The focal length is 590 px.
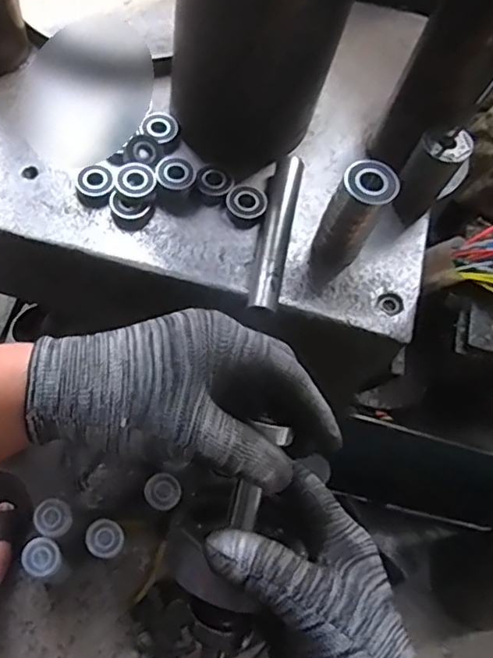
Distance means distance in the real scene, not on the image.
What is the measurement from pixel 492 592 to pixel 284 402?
0.640 meters

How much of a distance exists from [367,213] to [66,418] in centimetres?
28.0

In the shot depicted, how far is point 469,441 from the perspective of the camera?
662 mm

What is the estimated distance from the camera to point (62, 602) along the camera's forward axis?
0.749 meters

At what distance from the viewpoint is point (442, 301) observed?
633mm

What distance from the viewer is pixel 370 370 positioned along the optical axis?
1.773 ft

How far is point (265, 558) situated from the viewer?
0.927ft

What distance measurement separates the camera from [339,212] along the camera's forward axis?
0.469 m

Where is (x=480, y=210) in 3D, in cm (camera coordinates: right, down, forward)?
(24.8, -12.9, 70.5)

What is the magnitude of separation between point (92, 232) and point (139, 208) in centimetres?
4.5

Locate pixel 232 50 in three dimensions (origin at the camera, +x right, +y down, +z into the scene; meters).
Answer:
(-0.014, -0.203, 0.441)

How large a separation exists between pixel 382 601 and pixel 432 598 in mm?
587

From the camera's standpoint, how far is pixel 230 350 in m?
0.299

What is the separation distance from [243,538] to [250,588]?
0.023 m

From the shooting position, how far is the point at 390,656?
28.5 centimetres

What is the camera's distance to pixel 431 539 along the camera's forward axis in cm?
86.8

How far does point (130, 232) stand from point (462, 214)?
0.402 metres

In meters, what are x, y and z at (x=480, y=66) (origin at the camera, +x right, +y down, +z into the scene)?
(0.160, -0.185, 0.455)
